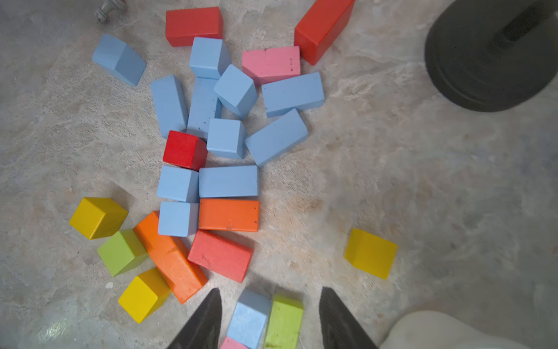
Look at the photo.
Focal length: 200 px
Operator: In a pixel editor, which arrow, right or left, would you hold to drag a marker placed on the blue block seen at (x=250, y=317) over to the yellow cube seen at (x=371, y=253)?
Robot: right
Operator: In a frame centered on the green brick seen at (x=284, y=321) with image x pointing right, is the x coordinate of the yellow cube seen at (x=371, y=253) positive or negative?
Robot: positive
